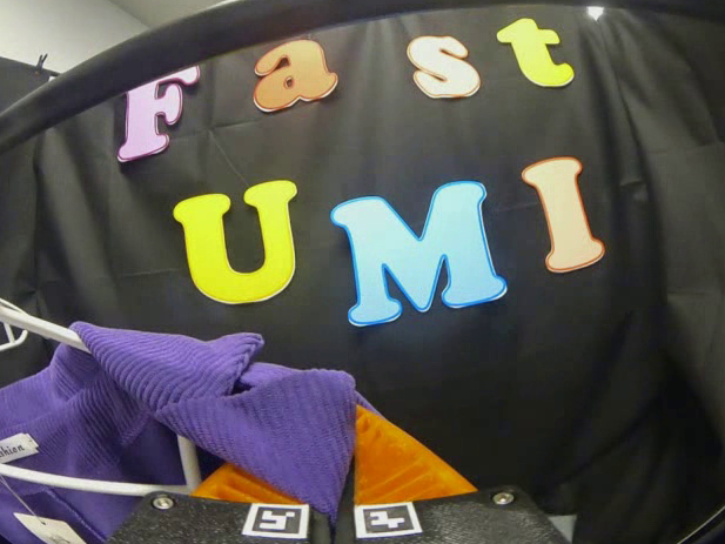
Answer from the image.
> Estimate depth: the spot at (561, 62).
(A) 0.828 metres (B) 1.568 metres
(A) 0.828 metres
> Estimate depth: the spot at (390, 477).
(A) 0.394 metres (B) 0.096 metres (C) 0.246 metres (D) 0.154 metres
(B) 0.096 metres
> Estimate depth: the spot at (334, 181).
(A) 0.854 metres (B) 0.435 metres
(A) 0.854 metres
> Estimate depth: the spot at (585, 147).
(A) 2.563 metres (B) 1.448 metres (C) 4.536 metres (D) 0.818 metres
(D) 0.818 metres
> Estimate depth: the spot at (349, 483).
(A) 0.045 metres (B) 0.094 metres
(B) 0.094 metres
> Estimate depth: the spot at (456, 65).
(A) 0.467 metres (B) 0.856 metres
(B) 0.856 metres
